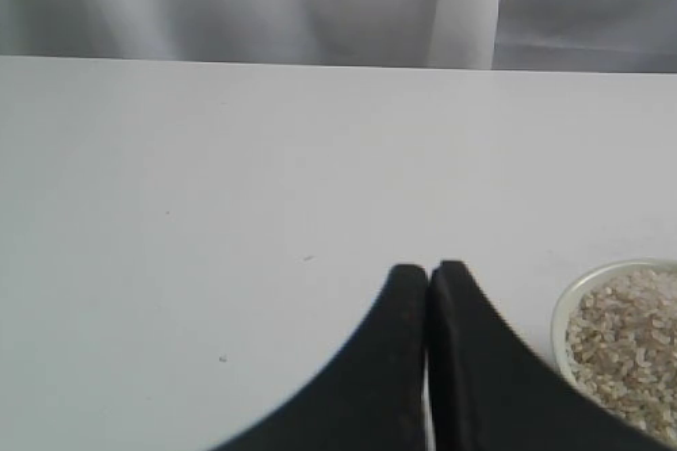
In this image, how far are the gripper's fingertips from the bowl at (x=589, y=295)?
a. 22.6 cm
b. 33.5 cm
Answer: a
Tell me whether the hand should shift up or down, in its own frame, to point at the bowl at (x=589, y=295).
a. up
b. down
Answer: b
